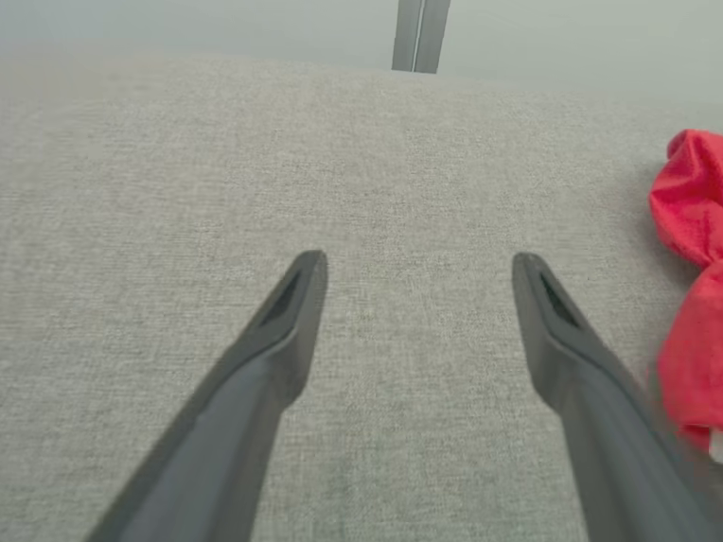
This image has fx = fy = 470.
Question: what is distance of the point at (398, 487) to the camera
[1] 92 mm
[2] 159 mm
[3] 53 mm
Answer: [2] 159 mm

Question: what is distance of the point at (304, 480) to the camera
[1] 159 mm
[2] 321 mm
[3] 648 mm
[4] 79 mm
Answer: [1] 159 mm

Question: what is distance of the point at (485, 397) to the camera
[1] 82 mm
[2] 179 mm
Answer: [2] 179 mm

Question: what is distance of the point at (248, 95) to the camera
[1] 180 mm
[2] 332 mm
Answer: [2] 332 mm

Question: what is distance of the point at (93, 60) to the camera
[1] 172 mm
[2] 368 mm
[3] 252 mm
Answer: [2] 368 mm

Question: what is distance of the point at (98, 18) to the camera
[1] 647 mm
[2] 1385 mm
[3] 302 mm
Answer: [1] 647 mm

